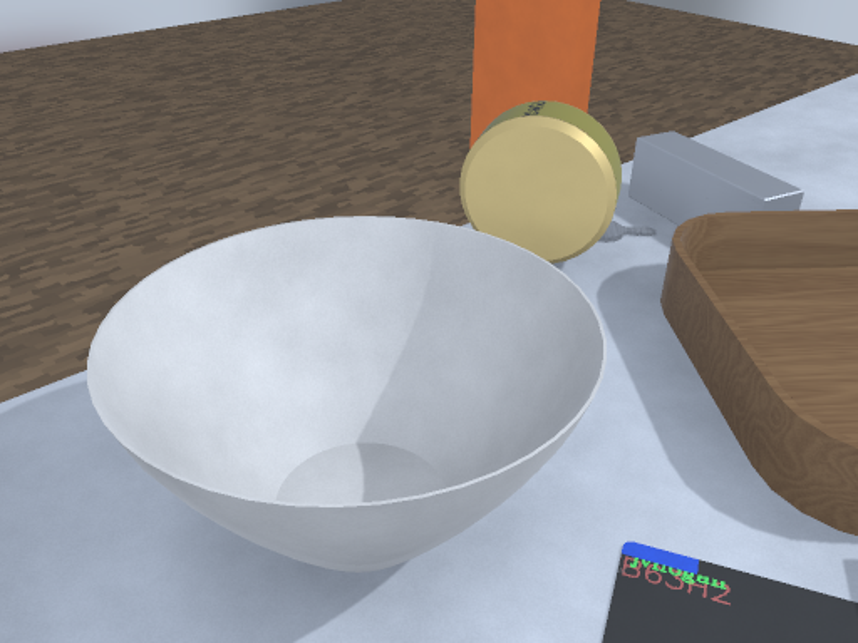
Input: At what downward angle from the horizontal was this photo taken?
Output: 33°.
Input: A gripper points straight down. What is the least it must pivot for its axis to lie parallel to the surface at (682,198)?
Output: 0°.
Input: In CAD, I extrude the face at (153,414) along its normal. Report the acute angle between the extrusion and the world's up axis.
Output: 61°.
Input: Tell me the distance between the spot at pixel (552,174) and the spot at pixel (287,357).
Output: 18.4 centimeters.
